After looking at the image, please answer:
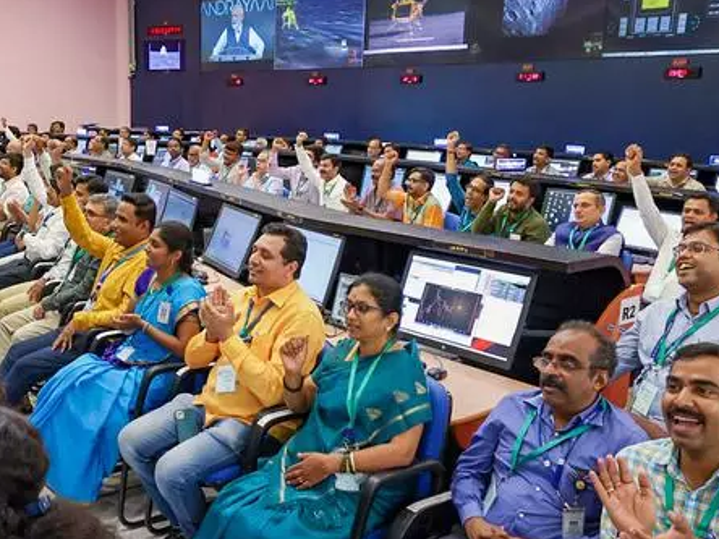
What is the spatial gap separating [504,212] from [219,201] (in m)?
1.98

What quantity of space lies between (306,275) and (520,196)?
228 centimetres

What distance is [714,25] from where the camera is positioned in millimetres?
10036

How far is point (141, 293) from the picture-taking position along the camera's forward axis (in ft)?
12.6

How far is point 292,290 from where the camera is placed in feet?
10.7

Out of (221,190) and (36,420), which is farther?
(221,190)

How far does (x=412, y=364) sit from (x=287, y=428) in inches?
20.5

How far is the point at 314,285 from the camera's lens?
4.05m

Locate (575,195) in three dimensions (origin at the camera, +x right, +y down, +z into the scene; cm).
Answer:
(143, -49, 628)

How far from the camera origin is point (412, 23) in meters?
13.0

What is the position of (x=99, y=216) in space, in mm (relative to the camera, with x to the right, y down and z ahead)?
(-1515, -301, 4686)

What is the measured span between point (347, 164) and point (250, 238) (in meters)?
4.26

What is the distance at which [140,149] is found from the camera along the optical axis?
13.1 m

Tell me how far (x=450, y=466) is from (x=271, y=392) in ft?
2.19

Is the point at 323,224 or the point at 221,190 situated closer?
the point at 323,224

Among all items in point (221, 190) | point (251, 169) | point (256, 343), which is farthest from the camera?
point (251, 169)

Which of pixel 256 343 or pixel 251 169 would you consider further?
pixel 251 169

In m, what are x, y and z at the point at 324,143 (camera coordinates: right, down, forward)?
(-0.61, -1.78, 12.40)

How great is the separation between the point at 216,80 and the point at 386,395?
46.3ft

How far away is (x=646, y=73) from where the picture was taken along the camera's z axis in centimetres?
1064

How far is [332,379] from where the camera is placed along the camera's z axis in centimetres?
278

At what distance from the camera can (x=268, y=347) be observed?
3.10 meters

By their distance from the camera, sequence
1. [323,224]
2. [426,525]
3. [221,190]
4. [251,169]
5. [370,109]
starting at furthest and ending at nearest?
[370,109] → [251,169] → [221,190] → [323,224] → [426,525]
